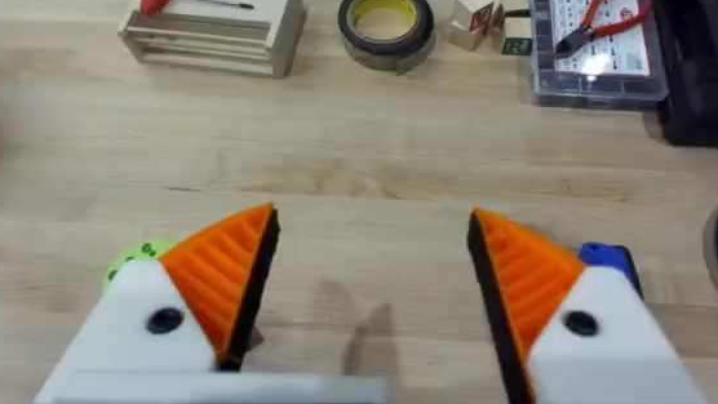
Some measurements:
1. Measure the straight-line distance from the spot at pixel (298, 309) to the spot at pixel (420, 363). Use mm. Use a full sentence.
The Euclidean distance from the spot at pixel (298, 309) to the spot at pixel (420, 363) measures 122 millimeters.
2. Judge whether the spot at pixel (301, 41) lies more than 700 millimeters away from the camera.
no
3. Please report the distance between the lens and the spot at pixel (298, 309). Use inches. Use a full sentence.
Seen from the camera, the spot at pixel (298, 309) lies at a depth of 17.6 inches.
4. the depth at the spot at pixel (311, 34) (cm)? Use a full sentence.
From the lens, the spot at pixel (311, 34) is about 57.9 centimeters away.
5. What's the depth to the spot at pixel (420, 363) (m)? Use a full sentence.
The spot at pixel (420, 363) is at a depth of 0.423 meters.
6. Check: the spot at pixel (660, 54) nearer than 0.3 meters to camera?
no
